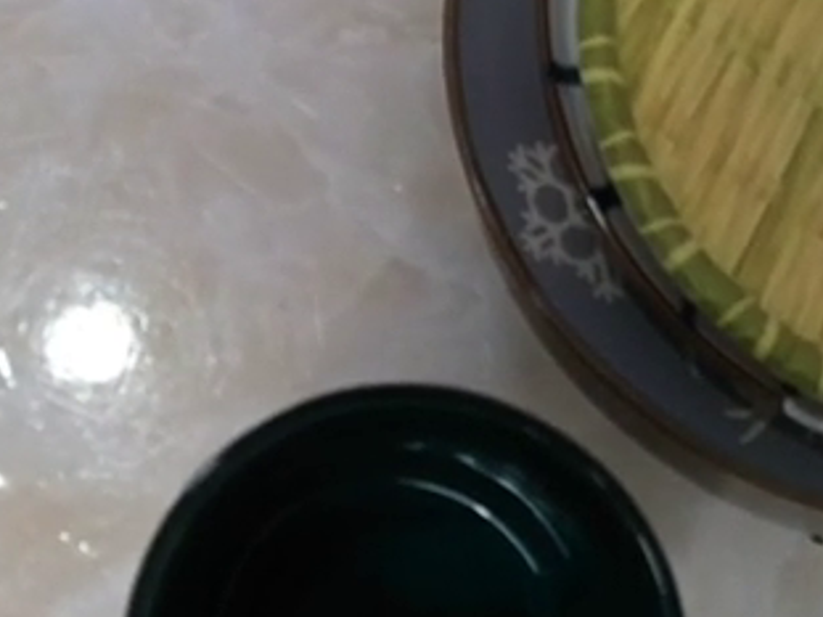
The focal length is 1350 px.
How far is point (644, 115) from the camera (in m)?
0.278
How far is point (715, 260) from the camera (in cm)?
26.6
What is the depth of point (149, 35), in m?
0.326
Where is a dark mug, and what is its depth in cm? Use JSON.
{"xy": [400, 570], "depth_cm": 27.9}
